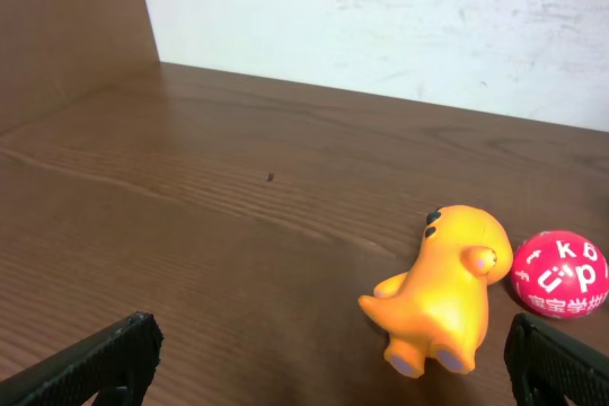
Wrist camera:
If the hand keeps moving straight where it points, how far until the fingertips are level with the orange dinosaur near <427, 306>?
9.2 centimeters from the fingertips.
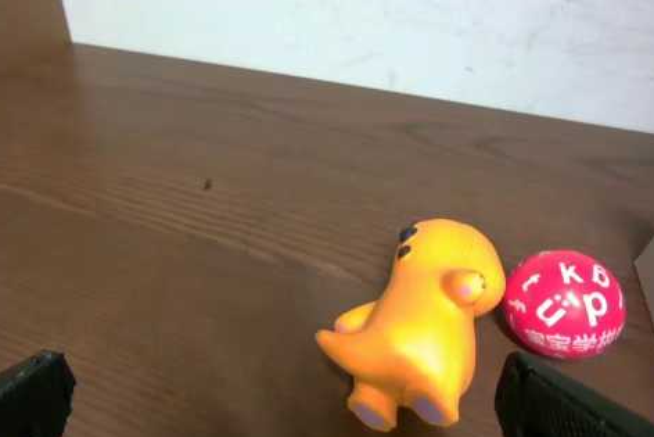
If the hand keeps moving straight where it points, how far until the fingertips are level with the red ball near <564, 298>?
13.0 centimeters from the fingertips.
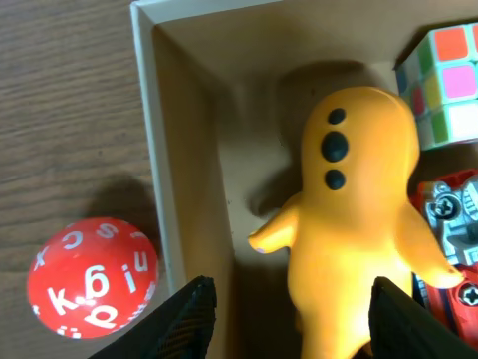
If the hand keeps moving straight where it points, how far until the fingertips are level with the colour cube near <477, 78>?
8.9 centimeters from the fingertips.
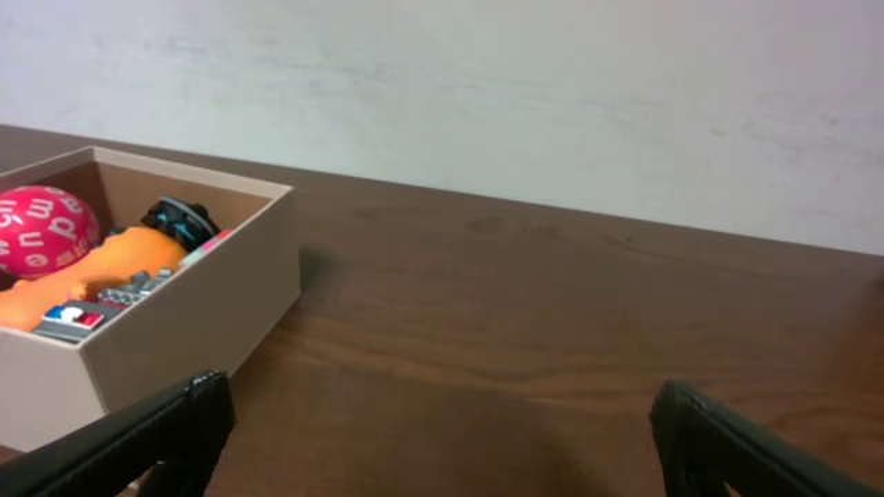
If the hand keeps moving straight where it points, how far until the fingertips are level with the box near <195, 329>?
14.0 centimeters from the fingertips.
